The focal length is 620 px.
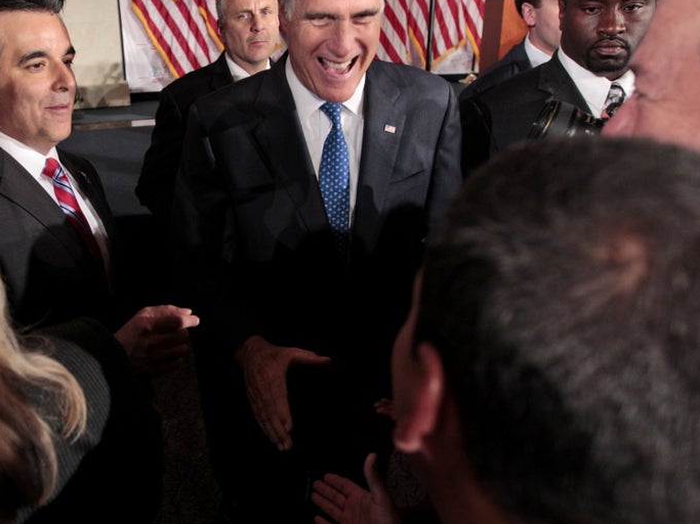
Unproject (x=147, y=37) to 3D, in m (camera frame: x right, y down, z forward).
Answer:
(-2.62, -2.91, 7.66)

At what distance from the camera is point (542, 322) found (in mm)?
481

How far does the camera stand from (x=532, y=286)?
48 cm

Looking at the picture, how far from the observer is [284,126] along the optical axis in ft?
5.03

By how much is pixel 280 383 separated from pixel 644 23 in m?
1.81

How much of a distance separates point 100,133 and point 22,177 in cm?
426

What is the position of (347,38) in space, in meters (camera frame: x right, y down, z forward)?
(-0.01, -0.54, 1.46)

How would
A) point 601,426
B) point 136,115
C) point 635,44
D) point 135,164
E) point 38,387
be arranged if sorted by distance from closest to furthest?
point 601,426 → point 38,387 → point 635,44 → point 135,164 → point 136,115

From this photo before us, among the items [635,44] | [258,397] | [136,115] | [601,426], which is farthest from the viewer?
[136,115]

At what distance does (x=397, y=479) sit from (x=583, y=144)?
7.39 feet

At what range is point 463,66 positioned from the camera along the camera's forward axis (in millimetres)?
9203

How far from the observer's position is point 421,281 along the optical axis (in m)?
0.60

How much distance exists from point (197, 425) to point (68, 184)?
1.40 meters

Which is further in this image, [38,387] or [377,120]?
[377,120]

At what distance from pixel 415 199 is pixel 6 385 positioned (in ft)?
3.57

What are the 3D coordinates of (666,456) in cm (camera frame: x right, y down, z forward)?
(24, 15, 49)

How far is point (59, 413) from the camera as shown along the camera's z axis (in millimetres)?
859

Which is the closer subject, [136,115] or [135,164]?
[135,164]

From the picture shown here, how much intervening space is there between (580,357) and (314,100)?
1220 millimetres

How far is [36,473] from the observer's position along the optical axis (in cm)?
81

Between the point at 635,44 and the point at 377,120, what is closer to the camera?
the point at 377,120

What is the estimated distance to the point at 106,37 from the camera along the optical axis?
7.51 m

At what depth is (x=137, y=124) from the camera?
230 inches
